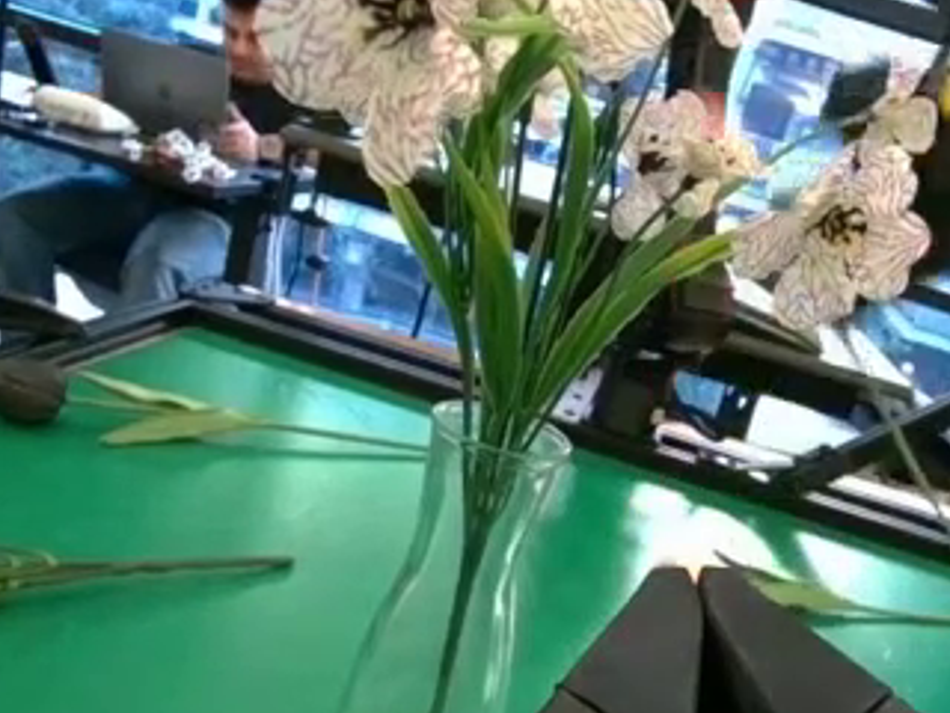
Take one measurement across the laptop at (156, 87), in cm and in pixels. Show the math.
Physical size ≈ 28.9 cm
Opposite edges: (103, 75), (227, 103)
Size in the image = √((227 − 103)² + (103 − 75)²) = 127 px
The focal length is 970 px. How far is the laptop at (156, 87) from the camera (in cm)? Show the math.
Depth = focal length × physical size / size in the image = 970 × 28.9 / 127 = 220.7 cm
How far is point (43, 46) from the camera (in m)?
2.38
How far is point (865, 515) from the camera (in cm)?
80.6
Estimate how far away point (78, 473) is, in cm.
51.7
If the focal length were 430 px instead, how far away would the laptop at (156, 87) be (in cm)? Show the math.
Depth = focal length × physical size / size in the image = 430 × 28.9 / 127 = 97.9 cm
